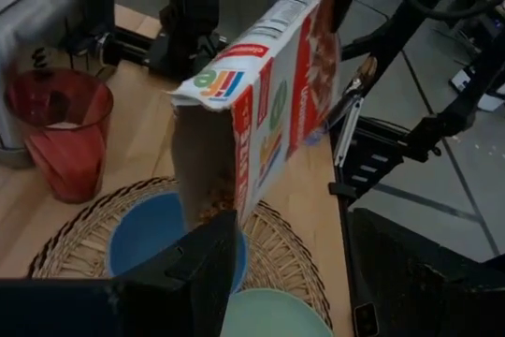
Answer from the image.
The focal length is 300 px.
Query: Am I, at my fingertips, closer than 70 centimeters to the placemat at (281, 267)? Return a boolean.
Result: true
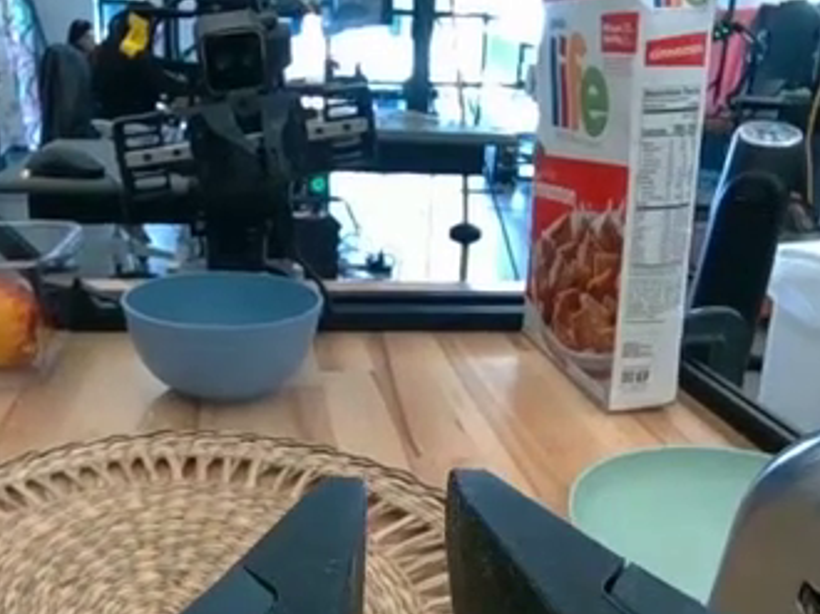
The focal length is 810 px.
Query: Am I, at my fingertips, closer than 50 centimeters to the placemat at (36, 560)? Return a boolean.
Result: true
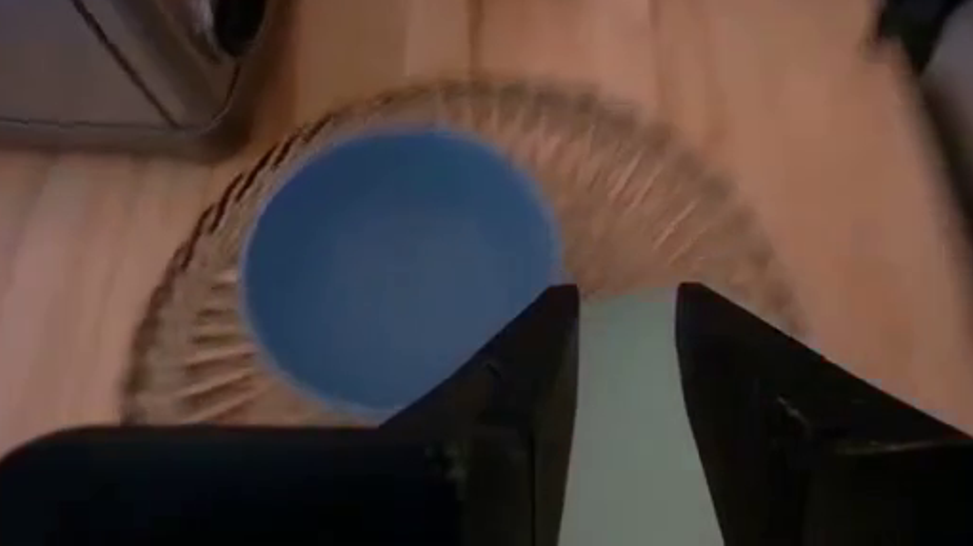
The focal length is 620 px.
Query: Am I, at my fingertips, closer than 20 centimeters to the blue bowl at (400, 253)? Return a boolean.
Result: false
